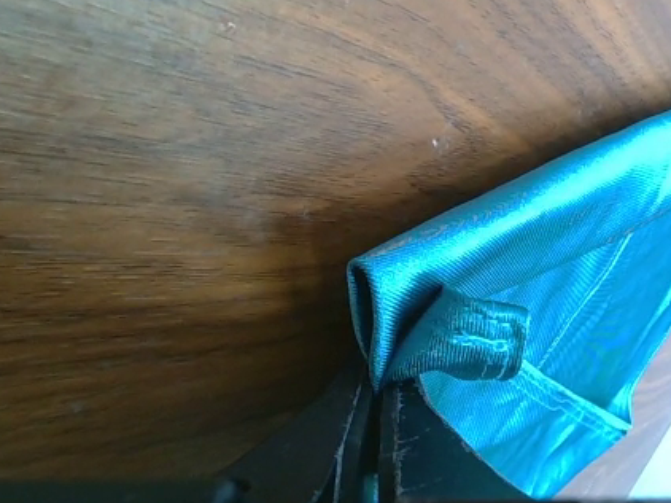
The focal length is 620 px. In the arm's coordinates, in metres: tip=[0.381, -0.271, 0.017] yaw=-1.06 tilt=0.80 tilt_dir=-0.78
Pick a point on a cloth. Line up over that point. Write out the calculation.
Cloth: at (442, 312)
Where the gripper would land: (364, 350)
Error right in the picture ≈ 0.004 m
Error up in the picture ≈ 0.023 m
Picture right, in the arm's axes = (cos(yaw), sin(yaw)) = (cos(-1.06), sin(-1.06)) = (0.489, -0.872)
Picture up, in the arm's axes = (-sin(yaw), cos(yaw)) = (0.872, 0.489)
Move = error right · picture right + error up · picture up = 0.004 · (0.489, -0.872) + 0.023 · (0.872, 0.489) = (0.022, 0.008) m
New position = tip + move = (0.381, -0.271) + (0.022, 0.008) = (0.403, -0.263) m
Distance to move = √(0.022² + 0.008²) = 0.023 m
Lined up to begin with (within 0.02 m)? 0.023 ≥ 0.02, so no
